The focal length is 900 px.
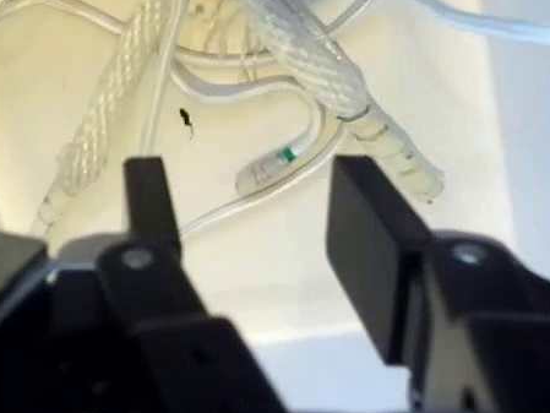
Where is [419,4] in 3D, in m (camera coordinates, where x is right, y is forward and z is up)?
(0.064, 0.418, 0.091)

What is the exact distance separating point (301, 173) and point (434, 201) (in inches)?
2.71

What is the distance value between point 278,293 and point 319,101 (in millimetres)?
117

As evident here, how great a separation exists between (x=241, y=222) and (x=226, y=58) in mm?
93

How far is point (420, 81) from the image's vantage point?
0.460 meters

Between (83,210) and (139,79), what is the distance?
8.3 centimetres

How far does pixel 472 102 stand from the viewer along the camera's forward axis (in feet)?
1.509

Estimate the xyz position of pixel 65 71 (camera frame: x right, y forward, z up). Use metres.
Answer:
(-0.107, 0.451, 0.069)

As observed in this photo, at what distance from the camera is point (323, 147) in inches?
18.46

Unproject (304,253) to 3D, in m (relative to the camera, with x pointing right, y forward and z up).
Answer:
(0.014, 0.499, -0.024)

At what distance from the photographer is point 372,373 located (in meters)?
0.503

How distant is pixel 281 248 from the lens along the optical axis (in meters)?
0.497

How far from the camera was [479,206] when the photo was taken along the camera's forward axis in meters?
0.489

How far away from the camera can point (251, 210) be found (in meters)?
0.487

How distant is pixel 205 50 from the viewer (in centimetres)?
44.6

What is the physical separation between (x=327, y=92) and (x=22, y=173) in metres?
0.169

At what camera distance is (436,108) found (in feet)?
1.524
